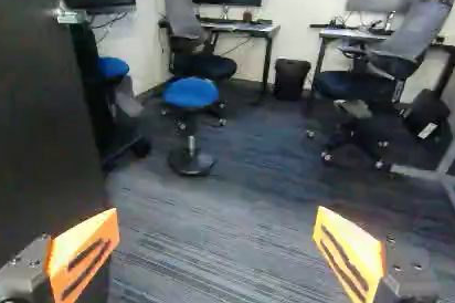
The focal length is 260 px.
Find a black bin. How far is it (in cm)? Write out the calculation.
Location: (291, 72)
Endpoints: (275, 79), (304, 80)
Size in pixels = √((304 − 275)² + (80 − 79)²) = 29 px
Physical size ≈ 30.8 cm
Depth = focal length × physical size ÷ size in pixels = 260 × 30.8 ÷ 29 = 276.1 cm
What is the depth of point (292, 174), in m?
1.781
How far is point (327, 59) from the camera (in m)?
2.851
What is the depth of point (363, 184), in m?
1.703
